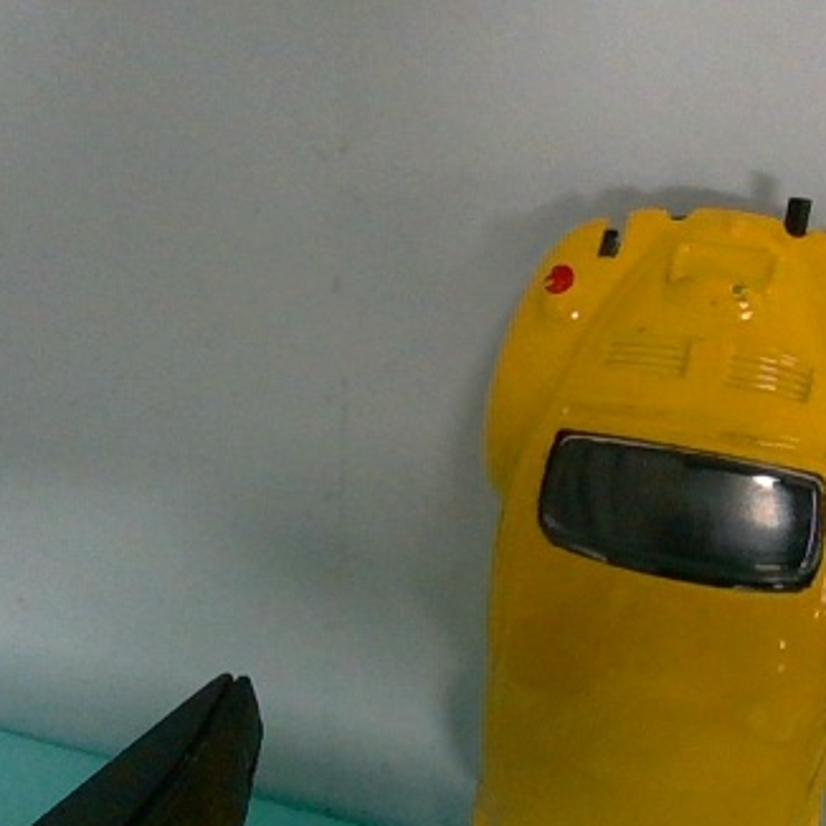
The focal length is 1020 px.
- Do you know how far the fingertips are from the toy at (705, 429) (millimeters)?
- 28 millimeters
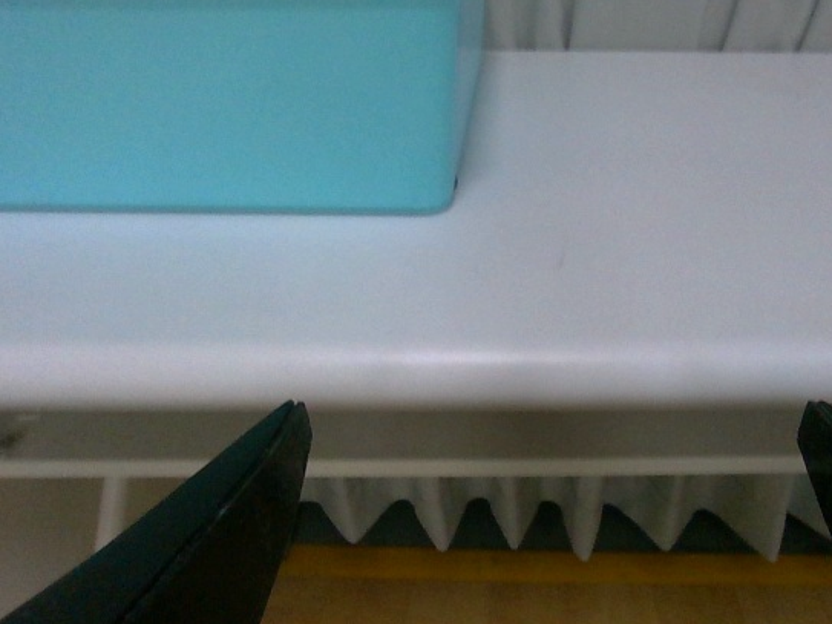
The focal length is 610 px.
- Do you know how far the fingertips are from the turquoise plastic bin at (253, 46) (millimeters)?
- 223 millimeters
